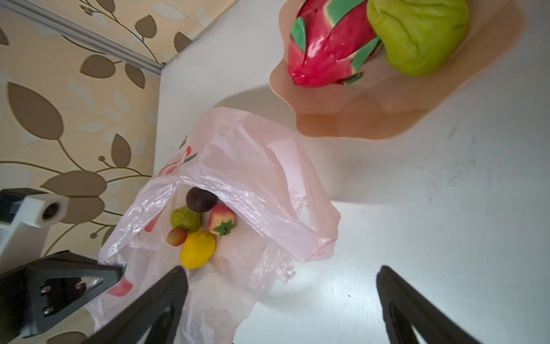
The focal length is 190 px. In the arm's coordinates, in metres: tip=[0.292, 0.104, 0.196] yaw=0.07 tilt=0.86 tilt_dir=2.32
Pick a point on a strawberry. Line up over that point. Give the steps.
Strawberry: at (221, 219)
Spot straight below the gripper: (367, 230)
Offset right in the picture ≈ -0.256 m
Offset up in the picture ≈ 0.004 m
Picture right, in the arm's axes = (cos(yaw), sin(yaw)) = (cos(0.07), sin(0.07)) = (0.998, 0.070)
Picture up, in the arm's axes = (-sin(yaw), cos(yaw)) = (-0.070, 0.998)
Move = offset right × picture right + offset up × picture up = -0.256 × (0.998, 0.070) + 0.004 × (-0.070, 0.998) = (-0.256, -0.014) m
Target = tip + move = (0.292, 0.104) + (-0.256, -0.014) = (0.036, 0.090) m
Length of the move = √((-0.256)² + (-0.014)²) = 0.256 m
Lined up already (within 0.02 m)? 0.256 ≥ 0.02, so no
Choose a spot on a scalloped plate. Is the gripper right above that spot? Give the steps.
Scalloped plate: at (357, 119)
Spot straight below the gripper: (367, 230)
Offset right in the picture ≈ 0.005 m, ignoring height (the point only appears left of the landing spot because of the viewpoint)
Offset up in the picture ≈ 0.128 m
Picture right, in the arm's axes = (cos(yaw), sin(yaw)) = (cos(0.07), sin(0.07)) = (0.998, 0.070)
Picture up, in the arm's axes = (-sin(yaw), cos(yaw)) = (-0.070, 0.998)
Move = offset right × picture right + offset up × picture up = 0.005 × (0.998, 0.070) + 0.128 × (-0.070, 0.998) = (-0.004, 0.128) m
Target = tip + move = (0.292, 0.104) + (-0.004, 0.128) = (0.288, 0.232) m
Length of the move = √((-0.004)² + 0.128²) = 0.128 m
Lined up (within 0.02 m)? 0.128 ≥ 0.02, so no
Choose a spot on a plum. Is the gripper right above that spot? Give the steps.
Plum: at (200, 198)
Spot straight below the gripper: (367, 230)
Offset right in the picture ≈ -0.325 m
Offset up in the picture ≈ 0.043 m
Picture right, in the arm's axes = (cos(yaw), sin(yaw)) = (cos(0.07), sin(0.07)) = (0.998, 0.070)
Picture up, in the arm's axes = (-sin(yaw), cos(yaw)) = (-0.070, 0.998)
Move = offset right × picture right + offset up × picture up = -0.325 × (0.998, 0.070) + 0.043 × (-0.070, 0.998) = (-0.327, 0.020) m
Target = tip + move = (0.292, 0.104) + (-0.327, 0.020) = (-0.035, 0.124) m
Length of the move = √((-0.327)² + 0.020²) = 0.328 m
Lined up (within 0.02 m)? 0.328 ≥ 0.02, so no
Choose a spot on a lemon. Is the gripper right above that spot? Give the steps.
Lemon: at (197, 249)
Spot straight below the gripper: (367, 230)
Offset right in the picture ≈ -0.326 m
Offset up in the picture ≈ -0.055 m
Picture right, in the arm's axes = (cos(yaw), sin(yaw)) = (cos(0.07), sin(0.07)) = (0.998, 0.070)
Picture up, in the arm's axes = (-sin(yaw), cos(yaw)) = (-0.070, 0.998)
Move = offset right × picture right + offset up × picture up = -0.326 × (0.998, 0.070) + (-0.055) × (-0.070, 0.998) = (-0.321, -0.078) m
Target = tip + move = (0.292, 0.104) + (-0.321, -0.078) = (-0.029, 0.026) m
Length of the move = √((-0.321)² + (-0.078)²) = 0.330 m
Lined up (within 0.02 m)? 0.330 ≥ 0.02, so no
